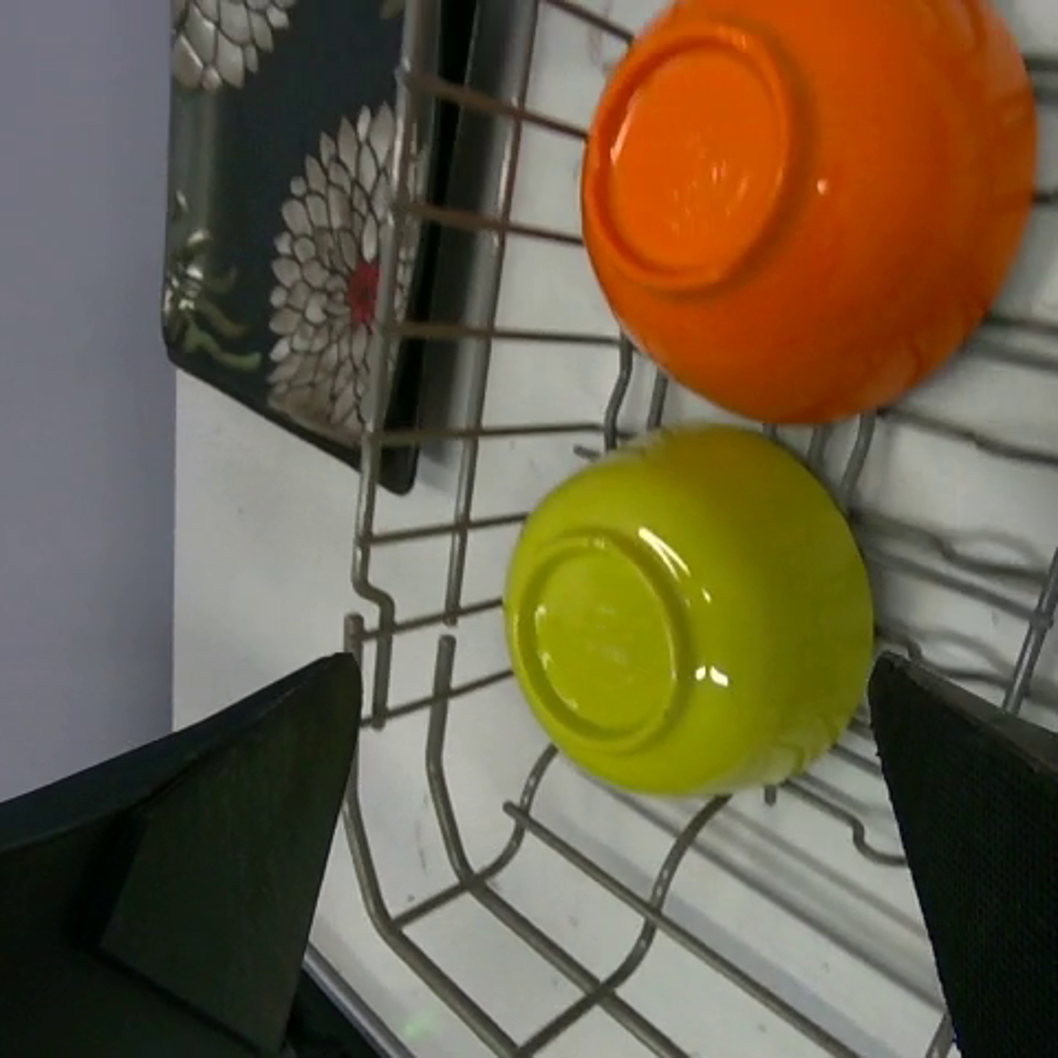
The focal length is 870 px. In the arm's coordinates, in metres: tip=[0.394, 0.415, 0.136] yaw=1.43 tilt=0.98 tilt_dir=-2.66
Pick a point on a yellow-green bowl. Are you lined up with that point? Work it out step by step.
Yellow-green bowl: pixel (691, 616)
Where the gripper would land if lowered straight down: (873, 570)
Offset right in the picture ≈ -0.027 m
Offset up in the picture ≈ -0.009 m
Picture right, in the arm's axes = (cos(yaw), sin(yaw)) = (cos(1.43), sin(1.43)) = (0.140, 0.990)
Picture up, in the arm's axes = (-sin(yaw), cos(yaw)) = (-0.990, 0.140)
Move = offset right · picture right + offset up · picture up = -0.027 · (0.140, 0.990) + (-0.009) · (-0.990, 0.140) = (0.005, -0.028) m
Goal = tip + move = (0.394, 0.415) + (0.005, -0.028) = (0.399, 0.387) m
Length of the move = √(0.005² + (-0.028)²) = 0.028 m
Lined up (within 0.02 m)? 0.028 ≥ 0.02, so no
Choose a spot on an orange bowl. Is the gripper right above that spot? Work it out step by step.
Orange bowl: pixel (807, 181)
Where the gripper would land if lowered straight down: (873, 570)
Offset right in the picture ≈ 0.005 m (as if seen from straight overhead; perspective puts the point's pixel left of the landing spot)
Offset up in the picture ≈ 0.087 m
Picture right, in the arm's axes = (cos(yaw), sin(yaw)) = (cos(1.43), sin(1.43)) = (0.140, 0.990)
Picture up, in the arm's axes = (-sin(yaw), cos(yaw)) = (-0.990, 0.140)
Move = offset right · picture right + offset up · picture up = 0.005 · (0.140, 0.990) + 0.087 · (-0.990, 0.140) = (-0.085, 0.017) m
Goal = tip + move = (0.394, 0.415) + (-0.085, 0.017) = (0.309, 0.432) m
Length of the move = √((-0.085)² + 0.017²) = 0.087 m
Lined up (within 0.02 m)? 0.087 ≥ 0.02, so no
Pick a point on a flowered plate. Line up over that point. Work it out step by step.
Flowered plate: pixel (283, 82)
Where the gripper would land if lowered straight down: (873, 570)
Offset right in the picture ≈ -0.262 m
Offset up in the picture ≈ 0.179 m
Picture right, in the arm's axes = (cos(yaw), sin(yaw)) = (cos(1.43), sin(1.43)) = (0.140, 0.990)
Picture up, in the arm's axes = (-sin(yaw), cos(yaw)) = (-0.990, 0.140)
Move = offset right · picture right + offset up · picture up = -0.262 · (0.140, 0.990) + 0.179 · (-0.990, 0.140) = (-0.214, -0.234) m
Goal = tip + move = (0.394, 0.415) + (-0.214, -0.234) = (0.180, 0.181) m
Length of the move = √((-0.214)² + (-0.234)²) = 0.317 m
Lined up before the move (within 0.02 m)? 0.317 ≥ 0.02, so no
